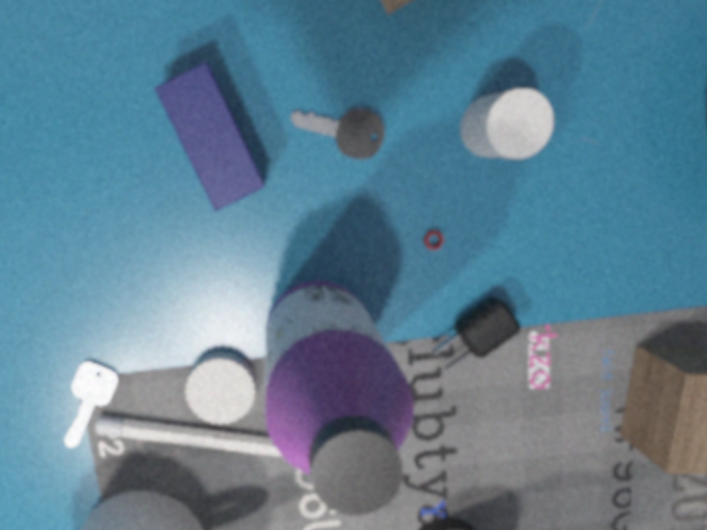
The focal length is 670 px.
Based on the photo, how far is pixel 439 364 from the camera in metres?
0.391

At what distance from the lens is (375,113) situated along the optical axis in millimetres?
359

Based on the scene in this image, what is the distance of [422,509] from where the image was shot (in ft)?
1.332

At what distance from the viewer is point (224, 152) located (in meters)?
0.324

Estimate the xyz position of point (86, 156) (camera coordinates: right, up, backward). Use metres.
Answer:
(-0.139, 0.056, -0.347)

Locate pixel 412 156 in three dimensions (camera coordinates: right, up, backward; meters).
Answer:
(0.030, 0.056, -0.369)

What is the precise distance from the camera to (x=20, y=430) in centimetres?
36.6

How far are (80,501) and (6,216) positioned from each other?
0.171 metres

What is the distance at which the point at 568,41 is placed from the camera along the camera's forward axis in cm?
37.0

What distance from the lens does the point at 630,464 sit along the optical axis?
0.418 m

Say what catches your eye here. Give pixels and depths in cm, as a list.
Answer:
- block (210, 136): 32.2 cm
- pencil (185, 435): 36.8 cm
- cap (220, 387): 36.2 cm
- nut (437, 243): 37.6 cm
- bottle (335, 397): 23.4 cm
- plug (482, 331): 36.9 cm

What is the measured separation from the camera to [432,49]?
361mm
